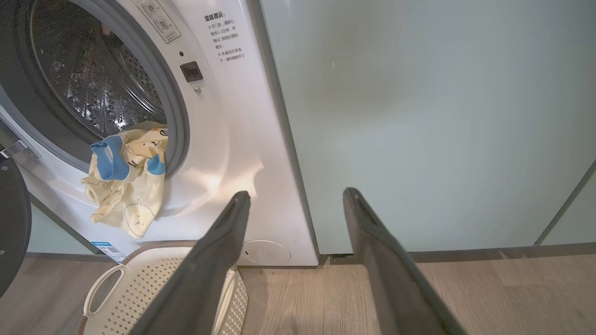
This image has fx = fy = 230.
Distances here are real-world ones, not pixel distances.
For the log: distance between the point at column 265, row 152 and the point at column 46, row 155? Tell me briefly.
0.436 m
What depth does the camera see the point at column 462, row 28 at? Tell me briefly.
Close to 0.214 m.
Judge whether the point at column 355, row 141 lies more than 0.4 m away from the camera. True or false?
false
How far does the point at column 46, row 155 lie from the point of view of this shot? Answer in a sentence.
The camera is 0.409 m from the point at column 46, row 155.
depth of the point at column 161, row 225
Tell me briefly.
Looks like 0.485 m.
